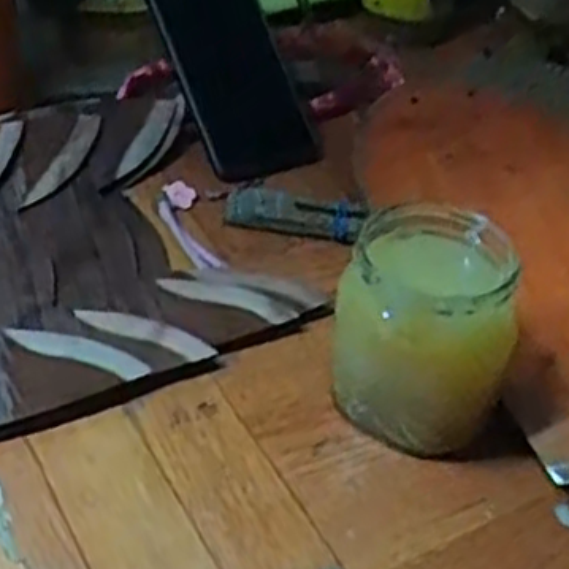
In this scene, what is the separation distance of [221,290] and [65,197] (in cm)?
12.2

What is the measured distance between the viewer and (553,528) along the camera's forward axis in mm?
470

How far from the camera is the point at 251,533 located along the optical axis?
1.474 ft

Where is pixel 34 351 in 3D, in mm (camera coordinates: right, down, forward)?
(-128, 34, 506)

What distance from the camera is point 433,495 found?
47.4 cm

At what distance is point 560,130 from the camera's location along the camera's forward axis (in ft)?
2.17

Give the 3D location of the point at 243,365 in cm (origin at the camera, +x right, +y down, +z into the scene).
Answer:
(-2.2, 4.2, 52.3)

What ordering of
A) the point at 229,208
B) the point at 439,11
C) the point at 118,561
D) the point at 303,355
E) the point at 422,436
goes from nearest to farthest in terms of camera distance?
the point at 118,561
the point at 422,436
the point at 303,355
the point at 229,208
the point at 439,11

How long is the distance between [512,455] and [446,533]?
0.181 feet

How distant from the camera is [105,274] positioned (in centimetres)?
56.6

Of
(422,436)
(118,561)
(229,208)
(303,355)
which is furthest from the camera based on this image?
(229,208)

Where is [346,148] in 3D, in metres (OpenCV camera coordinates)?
(0.041, -0.091, 0.666)

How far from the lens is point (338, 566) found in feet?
1.44

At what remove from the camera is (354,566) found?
440mm

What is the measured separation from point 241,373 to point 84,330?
86 millimetres

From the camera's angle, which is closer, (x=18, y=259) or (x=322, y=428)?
(x=322, y=428)

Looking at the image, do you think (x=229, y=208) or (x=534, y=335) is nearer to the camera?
(x=534, y=335)

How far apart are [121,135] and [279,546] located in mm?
312

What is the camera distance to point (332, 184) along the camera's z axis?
67.5cm

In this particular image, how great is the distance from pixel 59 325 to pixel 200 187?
0.16 meters

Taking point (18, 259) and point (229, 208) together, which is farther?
point (229, 208)

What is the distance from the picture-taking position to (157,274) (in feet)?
1.88

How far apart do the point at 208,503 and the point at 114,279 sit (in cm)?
15.9
